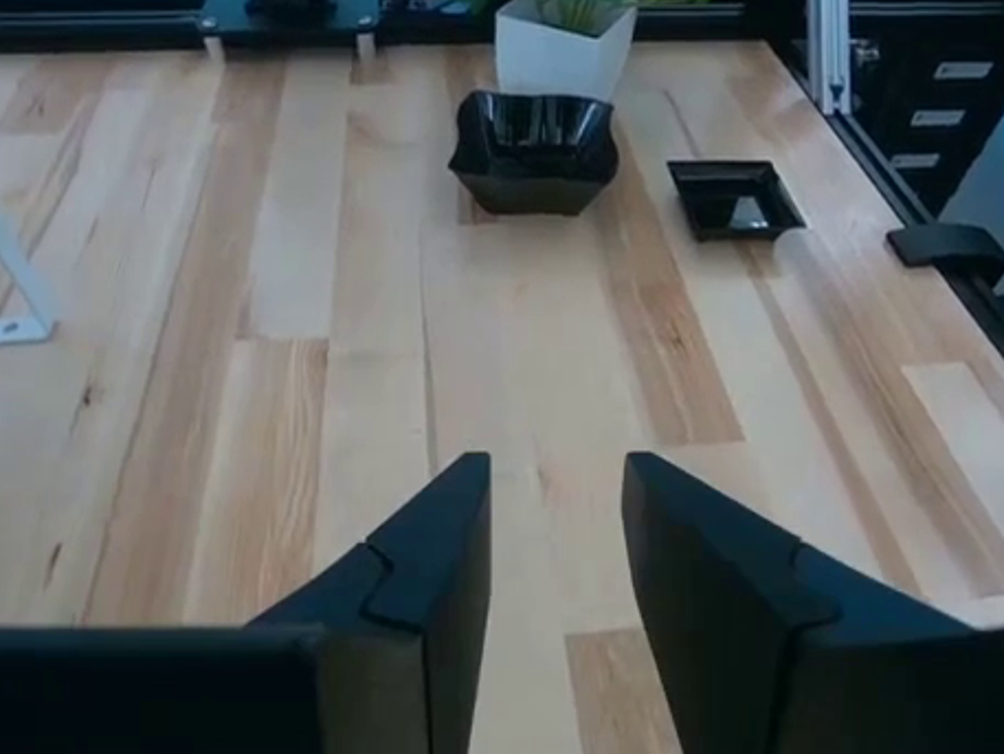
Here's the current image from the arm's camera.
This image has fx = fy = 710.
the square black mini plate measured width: 59 millimeters
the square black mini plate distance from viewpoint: 399 millimeters
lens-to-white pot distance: 420 millimeters
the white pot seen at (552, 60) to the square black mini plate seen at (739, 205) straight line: 139 millimeters
